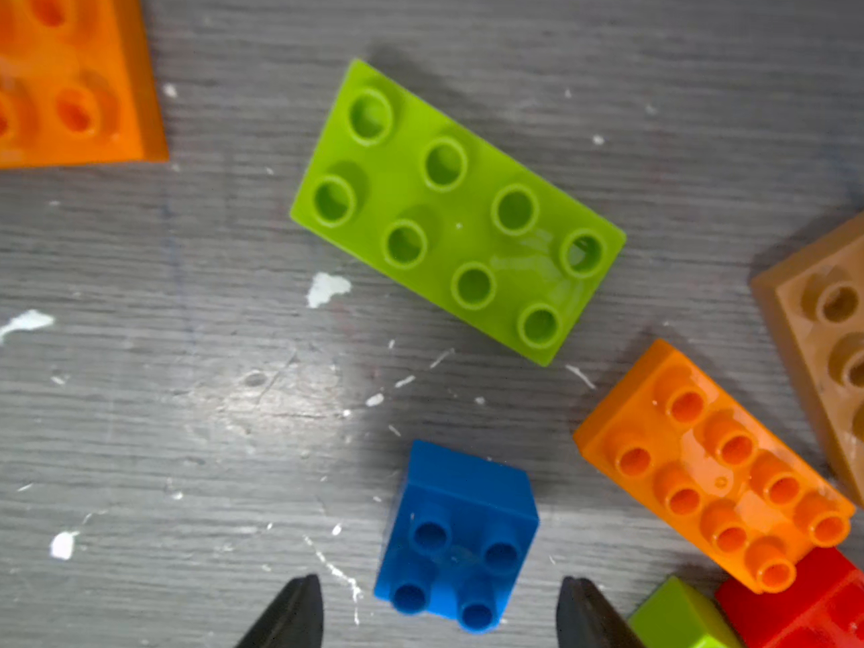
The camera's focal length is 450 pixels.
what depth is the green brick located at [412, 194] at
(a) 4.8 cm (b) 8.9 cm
b

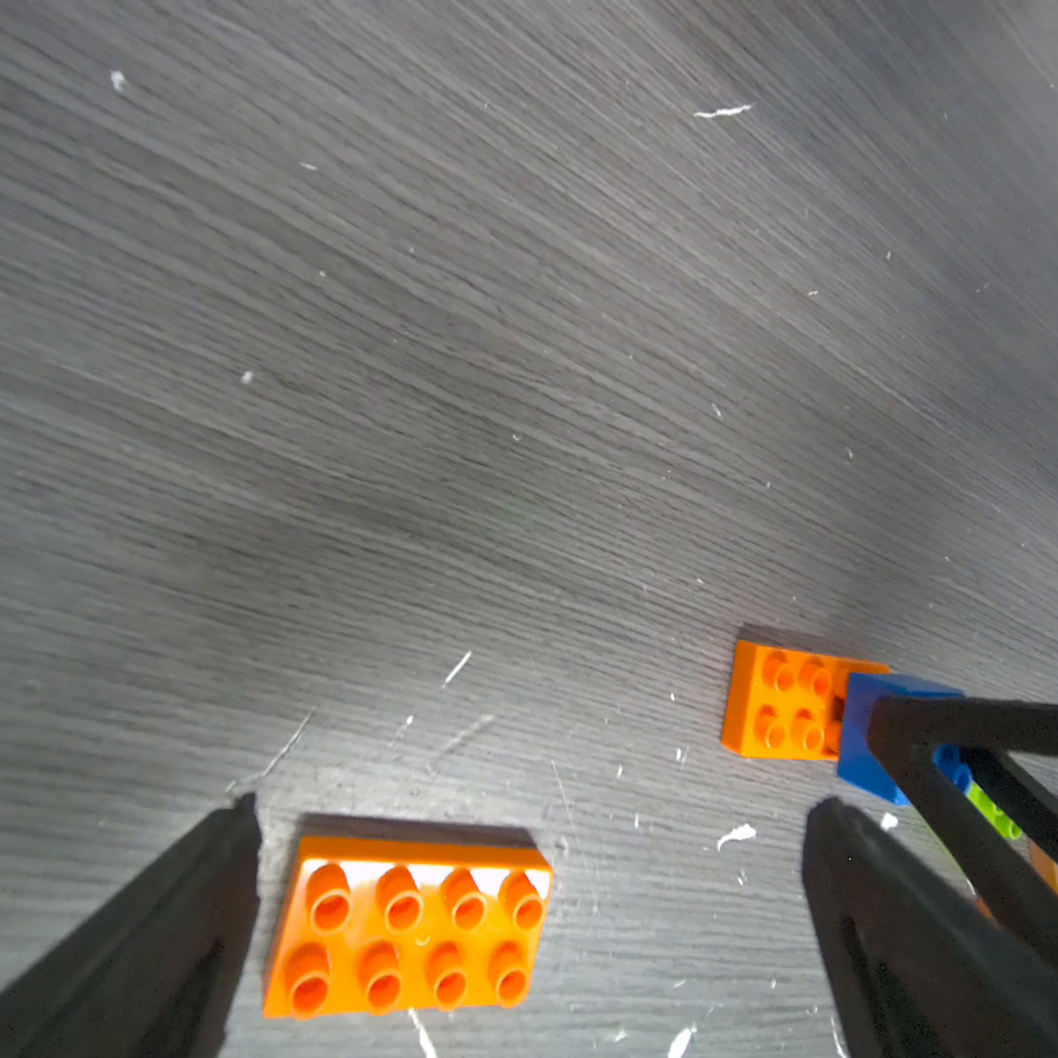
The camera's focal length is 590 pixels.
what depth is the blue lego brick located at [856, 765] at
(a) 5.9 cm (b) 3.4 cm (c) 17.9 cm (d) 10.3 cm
c

